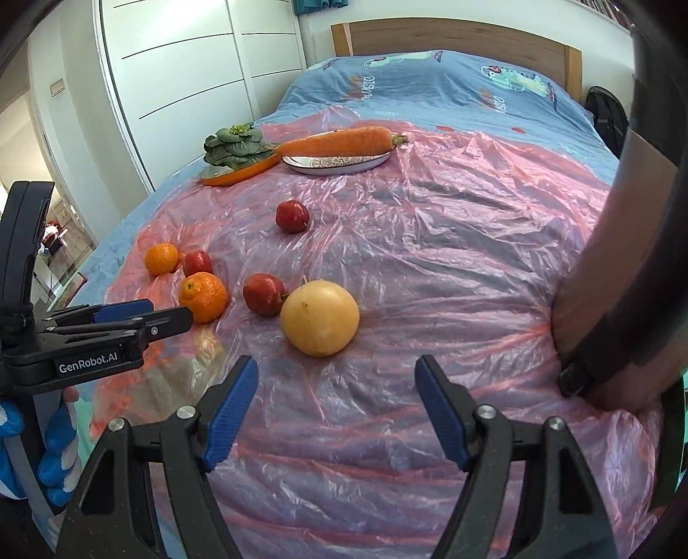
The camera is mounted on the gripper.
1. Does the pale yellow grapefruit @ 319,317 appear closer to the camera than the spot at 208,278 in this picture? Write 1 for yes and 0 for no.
1
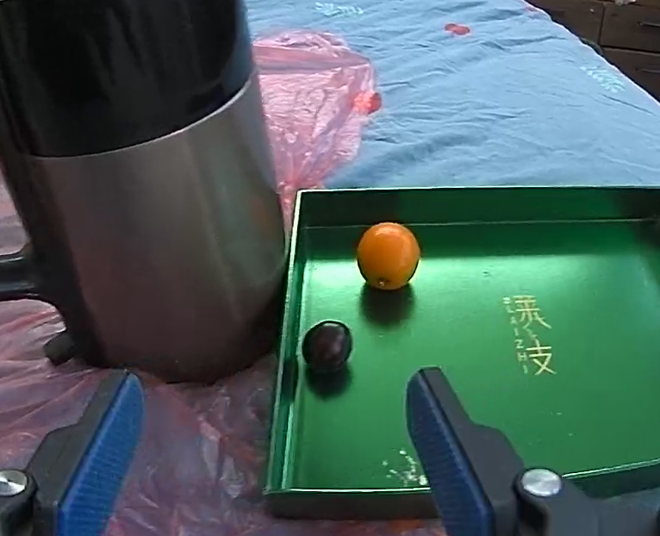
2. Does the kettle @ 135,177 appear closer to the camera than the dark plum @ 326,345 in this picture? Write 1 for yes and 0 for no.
1
